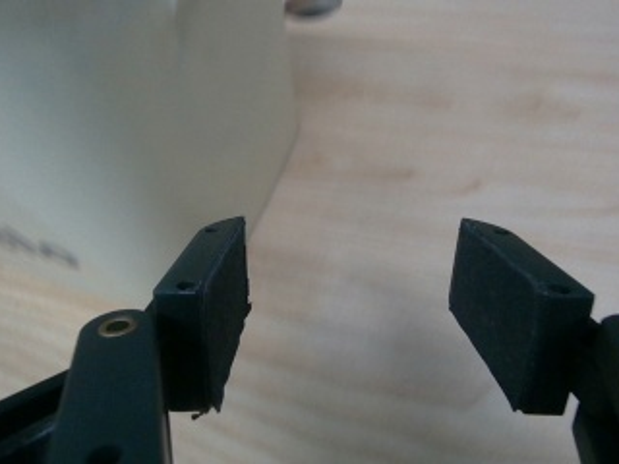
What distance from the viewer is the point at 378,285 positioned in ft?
0.60

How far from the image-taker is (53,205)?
13.0cm

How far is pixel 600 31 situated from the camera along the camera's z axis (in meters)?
0.27

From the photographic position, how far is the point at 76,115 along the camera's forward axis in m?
0.11

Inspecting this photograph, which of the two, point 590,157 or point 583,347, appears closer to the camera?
point 583,347

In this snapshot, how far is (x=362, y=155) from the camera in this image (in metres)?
0.23

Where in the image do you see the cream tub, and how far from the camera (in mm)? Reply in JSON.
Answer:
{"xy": [91, 124], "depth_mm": 114}

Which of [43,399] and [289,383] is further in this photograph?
[289,383]

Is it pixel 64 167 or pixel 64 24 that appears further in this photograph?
pixel 64 167

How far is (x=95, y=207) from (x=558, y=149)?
0.700 feet

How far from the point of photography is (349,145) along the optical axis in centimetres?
23.5

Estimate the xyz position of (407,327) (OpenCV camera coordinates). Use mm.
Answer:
(39, 39, 170)

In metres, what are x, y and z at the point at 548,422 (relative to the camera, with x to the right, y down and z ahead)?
(0.082, 0.066, 0.144)

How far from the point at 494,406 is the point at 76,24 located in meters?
0.17

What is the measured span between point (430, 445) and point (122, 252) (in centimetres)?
12.7

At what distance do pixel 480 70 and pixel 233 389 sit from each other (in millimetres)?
231

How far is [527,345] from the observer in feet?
0.24

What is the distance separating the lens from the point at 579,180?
20.1 cm
